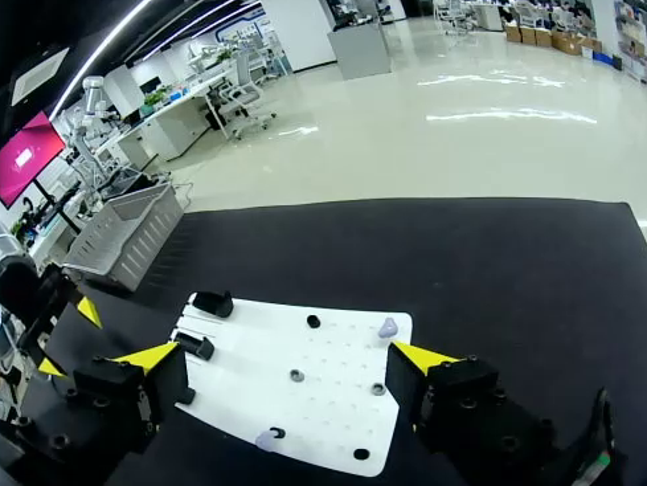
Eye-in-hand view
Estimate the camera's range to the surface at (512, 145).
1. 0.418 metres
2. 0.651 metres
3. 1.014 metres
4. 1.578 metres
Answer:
4.
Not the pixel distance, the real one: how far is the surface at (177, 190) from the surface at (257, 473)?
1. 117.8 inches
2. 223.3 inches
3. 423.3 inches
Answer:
1.
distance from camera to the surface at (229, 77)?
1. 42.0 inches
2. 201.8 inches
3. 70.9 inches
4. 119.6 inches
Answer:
4.
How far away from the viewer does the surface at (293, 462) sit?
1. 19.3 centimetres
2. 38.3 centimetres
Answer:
1.
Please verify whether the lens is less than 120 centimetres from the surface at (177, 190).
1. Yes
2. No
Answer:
2.
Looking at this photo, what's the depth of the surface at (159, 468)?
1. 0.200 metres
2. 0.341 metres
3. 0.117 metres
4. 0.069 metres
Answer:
1.
